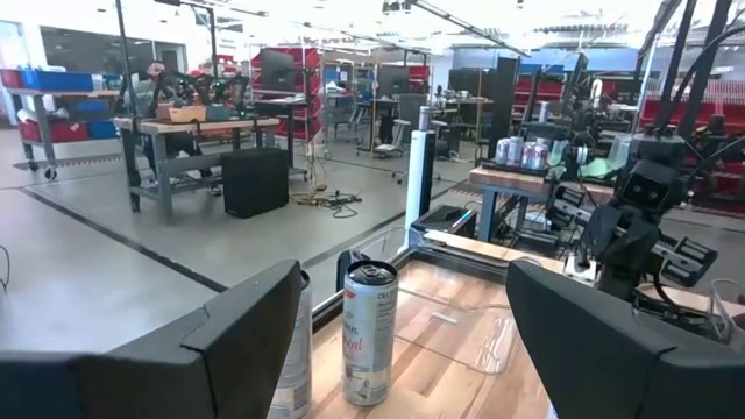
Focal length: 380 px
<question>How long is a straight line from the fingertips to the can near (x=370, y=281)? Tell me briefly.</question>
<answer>Roughly 0.27 metres.</answer>
